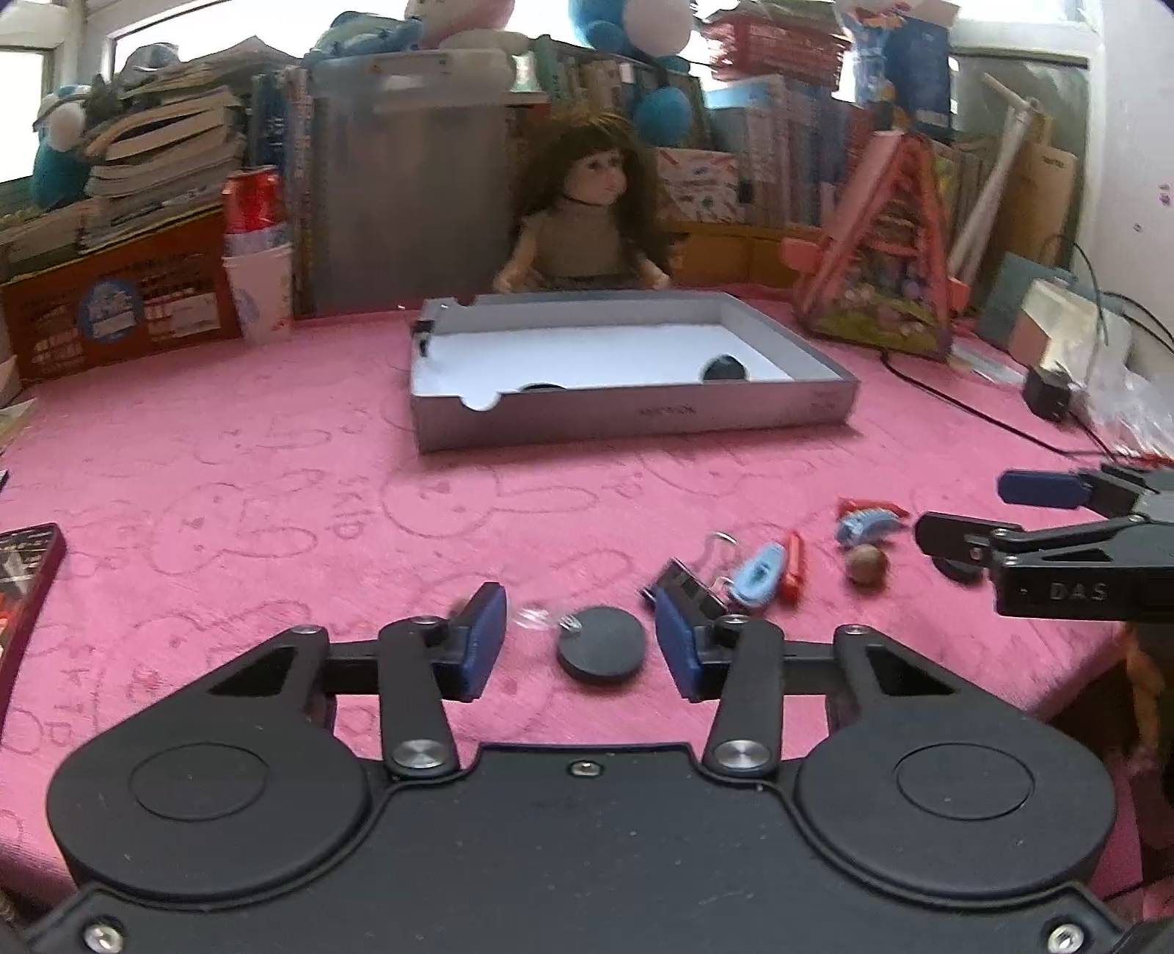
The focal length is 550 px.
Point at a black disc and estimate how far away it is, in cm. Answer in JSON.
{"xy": [601, 641], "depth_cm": 19.3}
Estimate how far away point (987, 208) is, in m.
0.611
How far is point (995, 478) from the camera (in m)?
0.316
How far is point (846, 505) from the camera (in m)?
0.268
